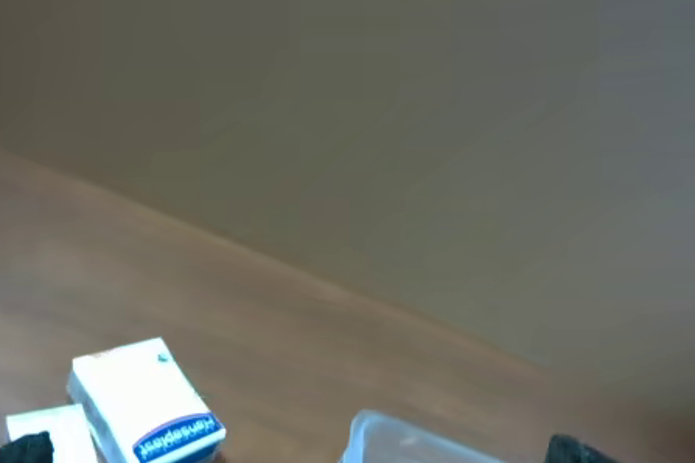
- The blue-and-white box at (156, 428) is to the right of the end effector, true?
- No
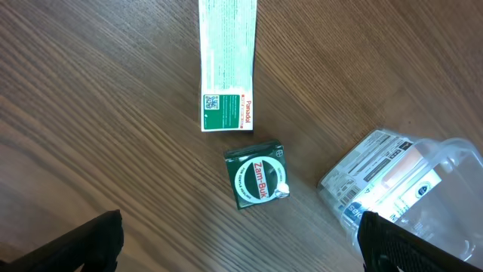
- The green-and-white box at (227, 15) is to the right of the end effector, true?
- No
